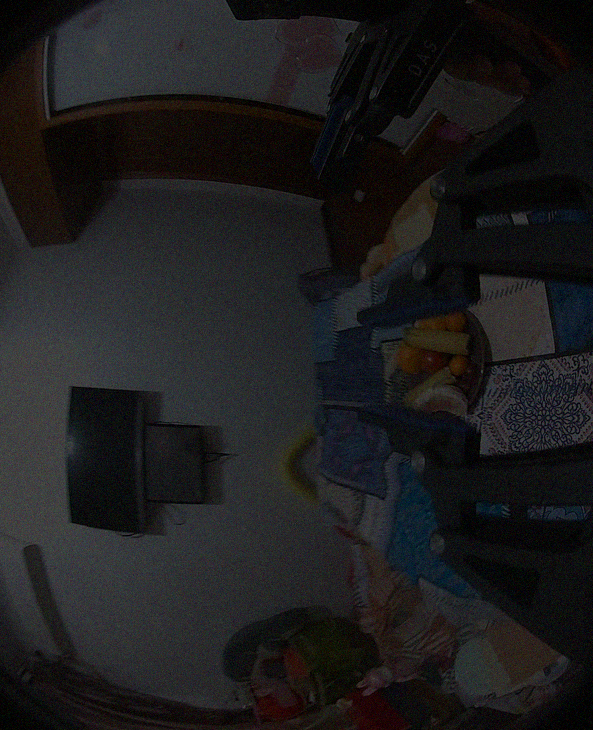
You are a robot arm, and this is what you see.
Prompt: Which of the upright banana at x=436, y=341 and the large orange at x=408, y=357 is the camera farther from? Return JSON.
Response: {"estimate": "large orange"}

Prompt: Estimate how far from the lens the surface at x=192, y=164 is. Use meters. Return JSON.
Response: {"estimate_m": 1.64}

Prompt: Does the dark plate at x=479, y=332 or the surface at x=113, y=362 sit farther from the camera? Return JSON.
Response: {"estimate": "surface at x=113, y=362"}

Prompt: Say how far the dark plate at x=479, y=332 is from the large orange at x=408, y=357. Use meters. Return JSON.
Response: {"estimate_m": 0.14}

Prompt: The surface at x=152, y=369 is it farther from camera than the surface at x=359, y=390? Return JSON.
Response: {"estimate": true}

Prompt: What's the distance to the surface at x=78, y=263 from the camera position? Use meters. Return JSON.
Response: {"estimate_m": 1.37}

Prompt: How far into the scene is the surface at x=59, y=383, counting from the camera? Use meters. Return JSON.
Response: {"estimate_m": 1.14}

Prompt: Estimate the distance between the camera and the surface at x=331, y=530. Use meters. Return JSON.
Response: {"estimate_m": 1.36}

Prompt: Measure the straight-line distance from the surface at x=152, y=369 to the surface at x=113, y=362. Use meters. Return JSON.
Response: {"estimate_m": 0.24}

